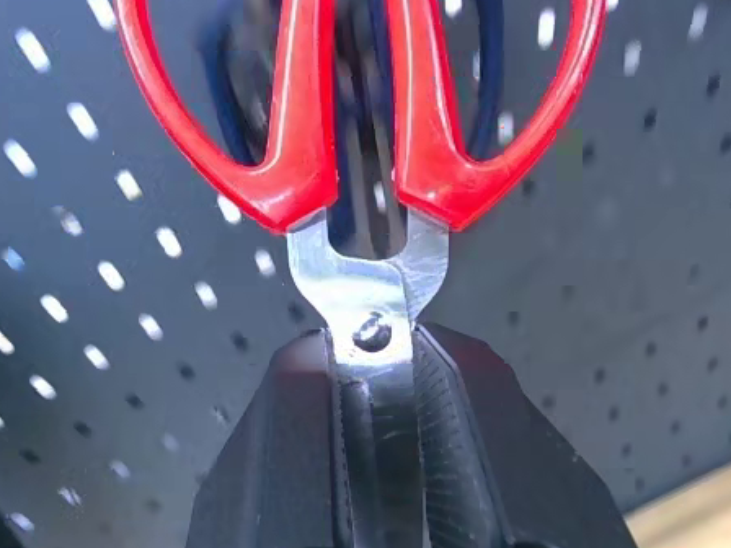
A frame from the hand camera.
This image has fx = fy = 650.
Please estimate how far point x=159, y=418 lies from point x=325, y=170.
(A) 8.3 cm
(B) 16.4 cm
B
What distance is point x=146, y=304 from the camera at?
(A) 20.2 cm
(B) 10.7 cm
A
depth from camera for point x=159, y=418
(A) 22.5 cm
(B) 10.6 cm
A
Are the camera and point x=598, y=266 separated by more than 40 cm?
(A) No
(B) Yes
A
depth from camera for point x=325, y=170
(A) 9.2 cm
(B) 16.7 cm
A
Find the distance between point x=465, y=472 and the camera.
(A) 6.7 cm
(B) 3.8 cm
A
